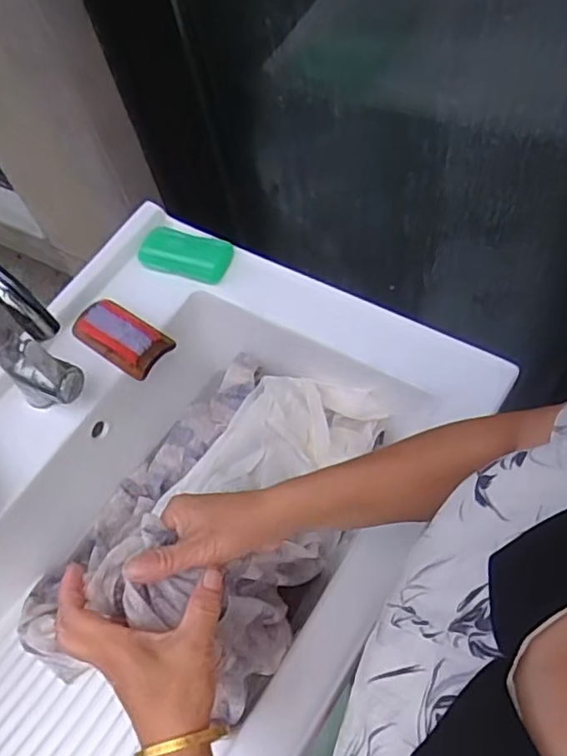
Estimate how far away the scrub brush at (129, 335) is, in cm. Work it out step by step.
Edge pixels: (84, 311), (158, 362)
True size across the line of sight ~ 9.9 cm
Size in pixels = sqrt((158 - 84)**2 + (362 - 311)**2) = 90 px
Focal length ~ 620 px
Distance = focal length * true size / size in pixels = 620 * 9.9 / 90 = 68.2 cm
